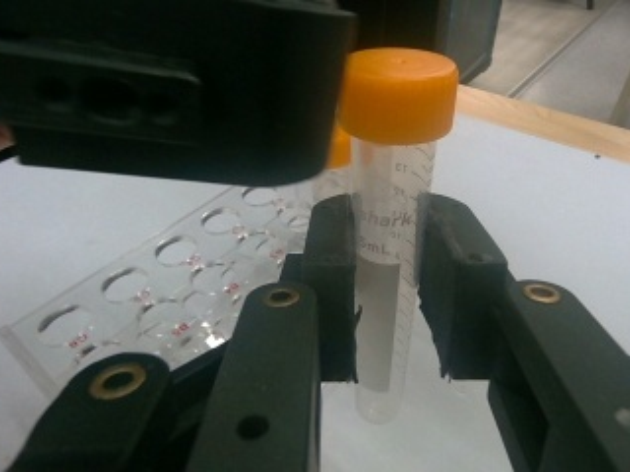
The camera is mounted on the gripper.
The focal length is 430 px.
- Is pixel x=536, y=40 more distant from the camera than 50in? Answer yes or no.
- Yes
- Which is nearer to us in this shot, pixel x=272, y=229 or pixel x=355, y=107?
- Pixel x=355, y=107
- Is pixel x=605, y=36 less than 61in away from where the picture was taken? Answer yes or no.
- No
